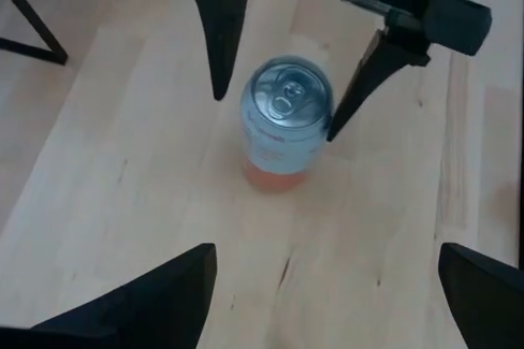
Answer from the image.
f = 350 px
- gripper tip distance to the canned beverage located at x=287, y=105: 14.0 centimeters.
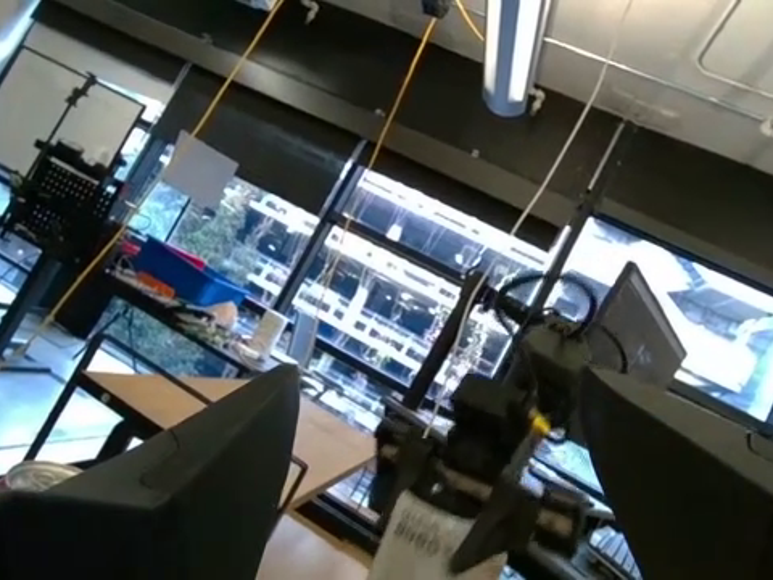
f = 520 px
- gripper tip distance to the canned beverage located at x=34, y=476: 28.7 centimeters.
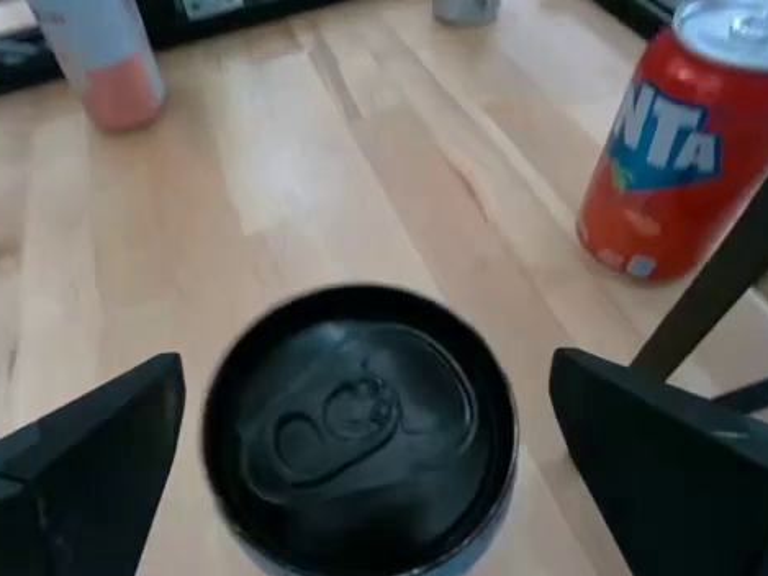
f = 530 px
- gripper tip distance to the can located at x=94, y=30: 34.4 centimeters.
